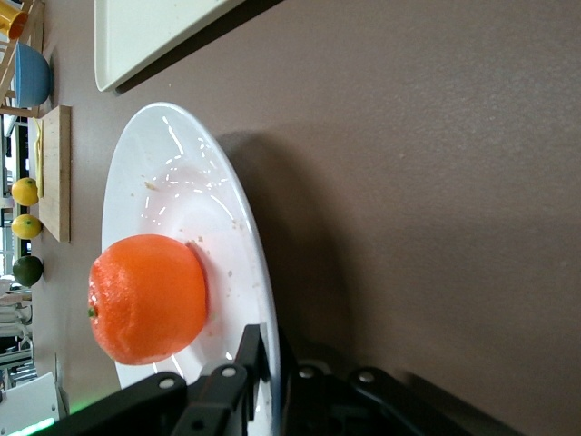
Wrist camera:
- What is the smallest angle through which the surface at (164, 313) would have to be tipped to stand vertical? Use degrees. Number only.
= 2
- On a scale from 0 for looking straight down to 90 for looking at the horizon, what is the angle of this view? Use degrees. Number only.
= 49
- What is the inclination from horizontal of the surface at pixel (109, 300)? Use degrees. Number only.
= 25
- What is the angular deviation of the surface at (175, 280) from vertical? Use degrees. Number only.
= 0
